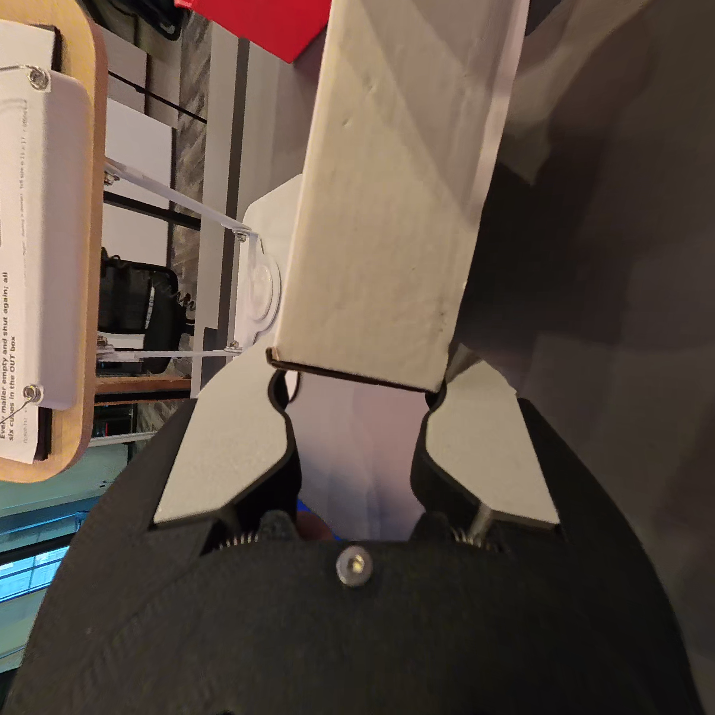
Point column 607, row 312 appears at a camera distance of 0.119 m.
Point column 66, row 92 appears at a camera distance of 0.185 m.
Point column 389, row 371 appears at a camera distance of 0.087 m.
